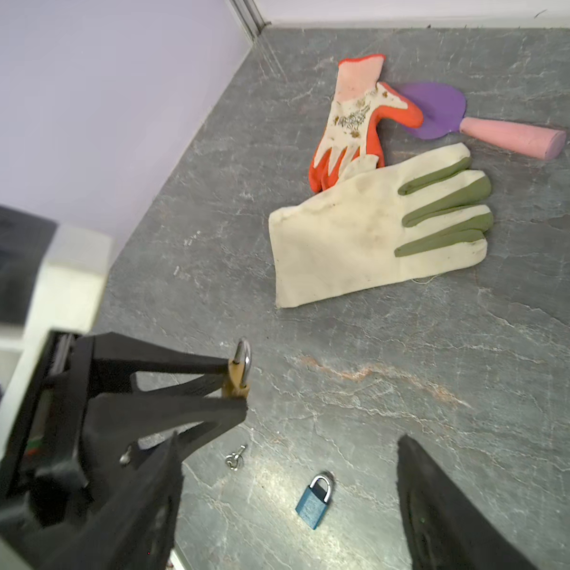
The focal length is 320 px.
How much further along its pointing direction must the tool tip go to reach the level of the blue padlock?
Answer:
4.8 in
The gripper should point straight at the blue padlock. How far must it move in each in-plane direction?
Answer:
right 1.1 in, down 9.2 in
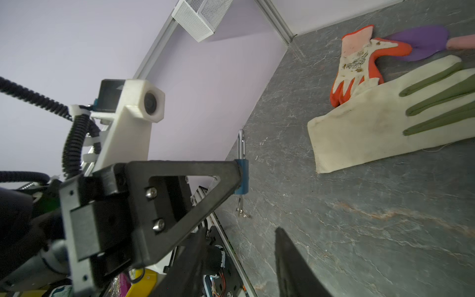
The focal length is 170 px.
How much further along its pointing direction must the tool tip go to reach the level of the padlock seen at [244, 177]?
Answer:
1.5 in
The gripper should point straight at the padlock seen at [244, 177]. How far must it move in each in-plane direction?
Answer:
right 0.2 in, up 0.4 in
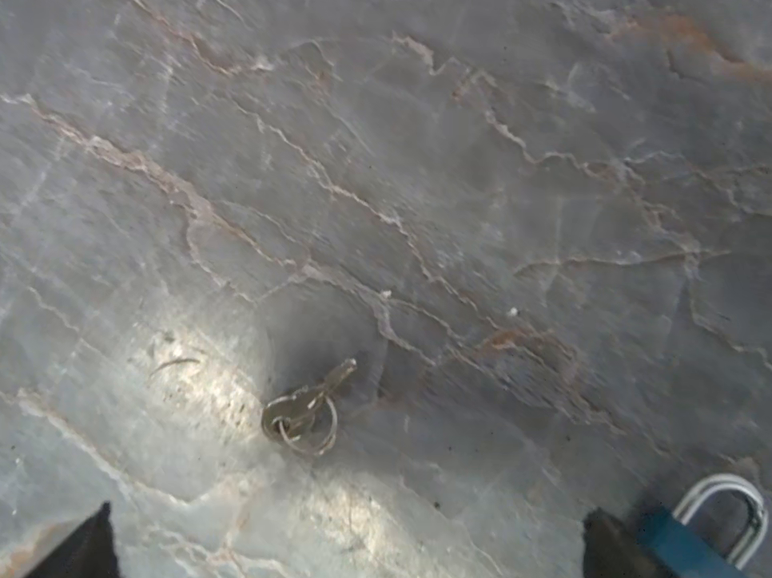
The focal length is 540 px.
How much further along its pointing direction must the tool tip go to reach the level of the small key seen at [303, 413]?
Answer:
1.9 in
The gripper should point straight at the blue padlock seen at [694, 561]. How far must it move in each in-plane direction?
Answer:
right 3.4 in, down 1.5 in
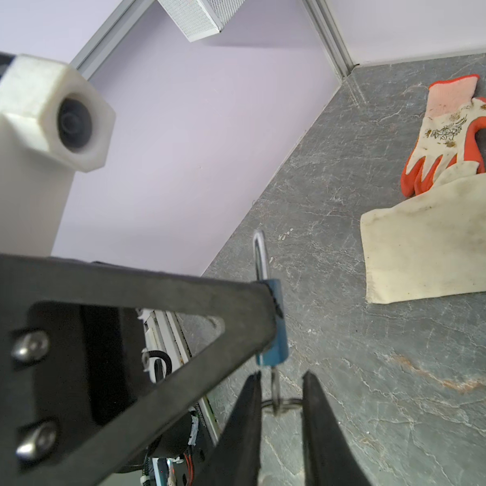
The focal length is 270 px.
The gripper should point straight at the blue padlock seen at [279, 348]. How far must it move in each in-plane direction?
Answer:
right 0.0 in, up 0.8 in
